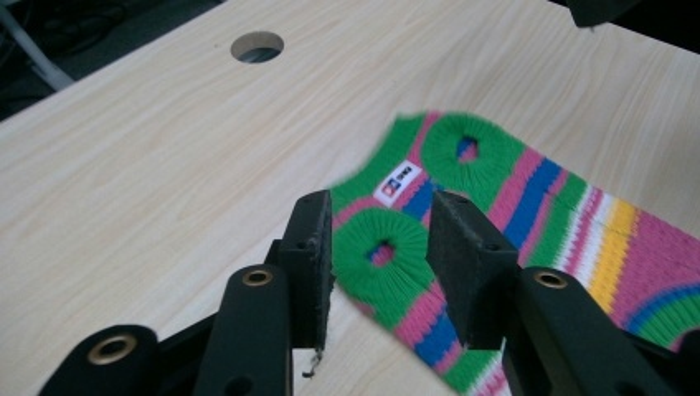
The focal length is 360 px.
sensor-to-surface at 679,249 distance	20.9 cm
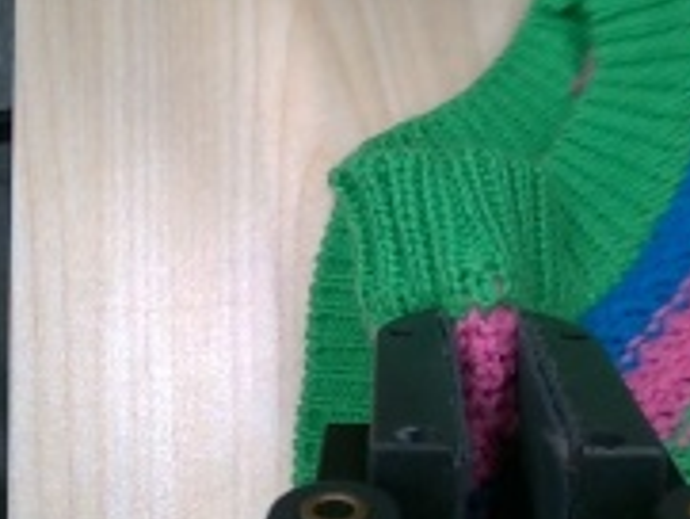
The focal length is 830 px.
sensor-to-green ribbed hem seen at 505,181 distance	13.0 cm
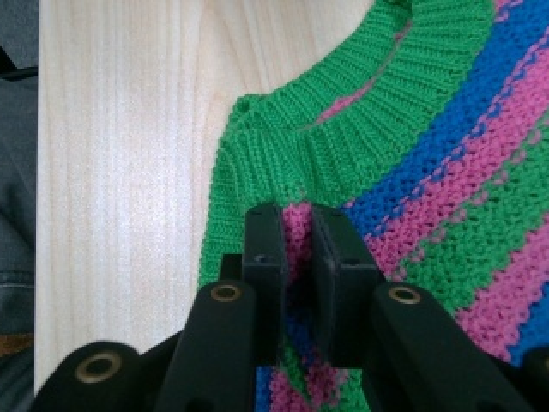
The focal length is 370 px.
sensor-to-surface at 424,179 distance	9.3 cm
